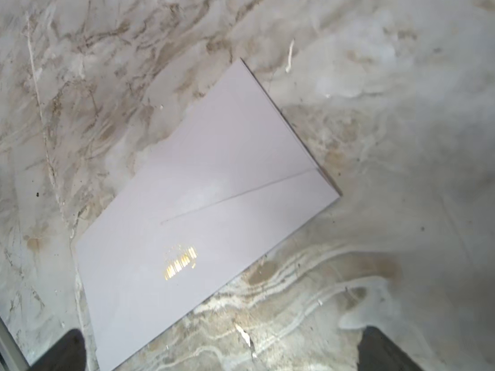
[INFO] TCP lateral offset to the envelope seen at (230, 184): 0.007 metres to the right.
[INFO] the envelope distance along gripper axis: 0.107 metres.
